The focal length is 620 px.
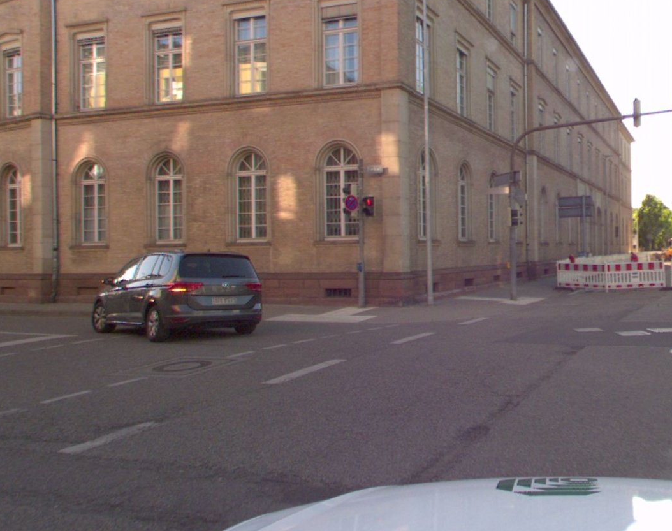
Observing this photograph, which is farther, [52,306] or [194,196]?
[52,306]

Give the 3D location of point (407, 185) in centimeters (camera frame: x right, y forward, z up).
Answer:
(200, 1724, 217)

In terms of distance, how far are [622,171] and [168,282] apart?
178ft

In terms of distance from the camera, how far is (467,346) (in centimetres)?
932

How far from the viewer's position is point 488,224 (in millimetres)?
22816

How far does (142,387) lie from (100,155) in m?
15.8

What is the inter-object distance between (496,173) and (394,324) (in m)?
12.3

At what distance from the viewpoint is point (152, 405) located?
734cm

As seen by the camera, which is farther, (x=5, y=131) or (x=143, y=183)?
(x=5, y=131)

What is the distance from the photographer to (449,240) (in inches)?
782

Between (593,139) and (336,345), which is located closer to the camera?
(336,345)

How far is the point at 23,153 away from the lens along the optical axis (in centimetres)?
2424

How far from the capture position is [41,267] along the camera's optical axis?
77.2 feet

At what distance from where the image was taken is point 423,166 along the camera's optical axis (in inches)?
747

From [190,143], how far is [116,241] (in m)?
4.01

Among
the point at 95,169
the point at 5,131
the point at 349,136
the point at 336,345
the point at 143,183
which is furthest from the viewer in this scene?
the point at 5,131

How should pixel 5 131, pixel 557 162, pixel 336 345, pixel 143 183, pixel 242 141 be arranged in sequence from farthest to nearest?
pixel 557 162
pixel 5 131
pixel 143 183
pixel 242 141
pixel 336 345

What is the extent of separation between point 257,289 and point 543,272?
19742 millimetres

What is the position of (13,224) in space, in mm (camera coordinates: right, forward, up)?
(-10263, 25745, 1444)

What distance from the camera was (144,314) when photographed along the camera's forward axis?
12652mm

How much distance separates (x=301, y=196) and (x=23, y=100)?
10774 millimetres

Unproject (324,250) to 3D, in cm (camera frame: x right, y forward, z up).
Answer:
(-13, 1840, 41)

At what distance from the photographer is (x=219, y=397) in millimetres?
7317
